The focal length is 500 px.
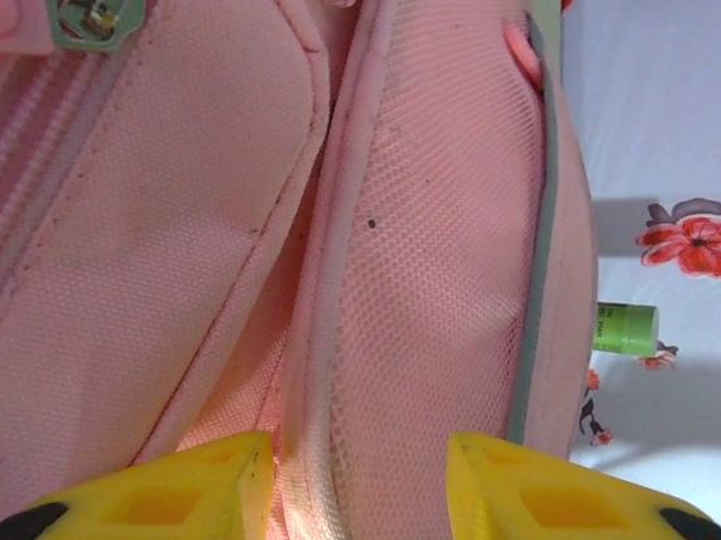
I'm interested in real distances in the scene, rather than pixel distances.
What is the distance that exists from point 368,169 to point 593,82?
600 mm

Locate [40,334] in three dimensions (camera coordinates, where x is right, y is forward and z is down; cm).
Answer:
(-4.5, 6.9, 0.9)

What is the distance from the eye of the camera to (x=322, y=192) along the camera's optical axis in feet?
0.333

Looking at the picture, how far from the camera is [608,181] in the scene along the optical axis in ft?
1.966

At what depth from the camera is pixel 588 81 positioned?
60.0 cm

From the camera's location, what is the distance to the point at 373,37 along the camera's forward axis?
0.109 metres

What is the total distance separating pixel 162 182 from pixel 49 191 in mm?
16

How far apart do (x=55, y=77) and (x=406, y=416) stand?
0.087 metres

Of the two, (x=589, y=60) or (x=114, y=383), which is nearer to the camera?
(x=114, y=383)

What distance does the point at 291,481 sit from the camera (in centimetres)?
9.3

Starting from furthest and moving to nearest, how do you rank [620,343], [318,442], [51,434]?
1. [620,343]
2. [318,442]
3. [51,434]

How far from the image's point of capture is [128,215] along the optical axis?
7.6 centimetres

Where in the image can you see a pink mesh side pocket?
(437, 282)

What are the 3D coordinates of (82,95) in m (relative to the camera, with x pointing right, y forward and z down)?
(-0.039, 0.070, -0.025)

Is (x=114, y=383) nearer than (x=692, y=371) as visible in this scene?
Yes

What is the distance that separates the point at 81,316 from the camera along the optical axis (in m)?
0.072

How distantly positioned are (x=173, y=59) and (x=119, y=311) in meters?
0.040

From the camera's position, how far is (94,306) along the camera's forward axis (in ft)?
0.241
